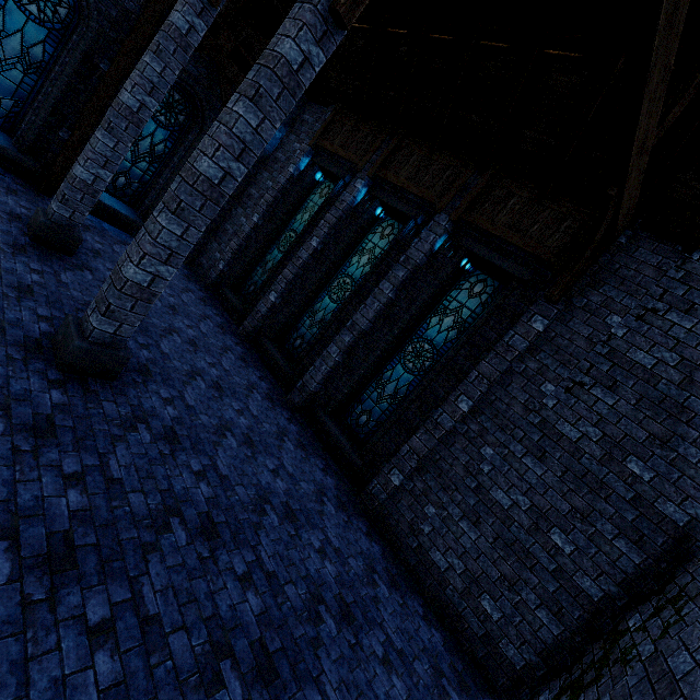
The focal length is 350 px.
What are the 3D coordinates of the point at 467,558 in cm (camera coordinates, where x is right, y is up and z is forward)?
(198, -350, 589)

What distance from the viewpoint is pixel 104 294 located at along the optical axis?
15.2 ft

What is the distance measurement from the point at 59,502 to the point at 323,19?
19.1 ft

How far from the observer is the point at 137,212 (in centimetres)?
1096

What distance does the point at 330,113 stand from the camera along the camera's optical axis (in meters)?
10.8

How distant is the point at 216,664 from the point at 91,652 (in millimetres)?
1031

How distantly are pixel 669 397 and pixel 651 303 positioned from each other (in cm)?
149

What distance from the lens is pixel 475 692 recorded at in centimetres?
499

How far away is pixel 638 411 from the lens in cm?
526

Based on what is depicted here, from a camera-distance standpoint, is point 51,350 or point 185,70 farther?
point 185,70

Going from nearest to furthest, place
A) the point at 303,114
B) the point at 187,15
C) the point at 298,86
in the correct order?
1. the point at 298,86
2. the point at 187,15
3. the point at 303,114

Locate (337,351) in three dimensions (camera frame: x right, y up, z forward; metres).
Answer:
(-0.30, -0.04, 8.34)

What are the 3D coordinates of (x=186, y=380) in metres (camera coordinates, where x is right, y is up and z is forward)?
(-3.04, -0.56, 6.50)

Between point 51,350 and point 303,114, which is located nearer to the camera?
point 51,350

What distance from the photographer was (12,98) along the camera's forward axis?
8.30 meters

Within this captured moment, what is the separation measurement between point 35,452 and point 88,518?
90cm

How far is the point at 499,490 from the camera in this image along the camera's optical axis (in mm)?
5910

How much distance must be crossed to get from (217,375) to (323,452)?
9.44ft

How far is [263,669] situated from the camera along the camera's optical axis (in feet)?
10.9

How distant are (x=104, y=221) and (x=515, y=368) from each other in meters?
11.9

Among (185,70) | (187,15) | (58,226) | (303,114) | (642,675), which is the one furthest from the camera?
(303,114)

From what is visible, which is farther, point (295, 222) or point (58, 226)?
point (295, 222)

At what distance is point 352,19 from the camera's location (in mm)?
3986
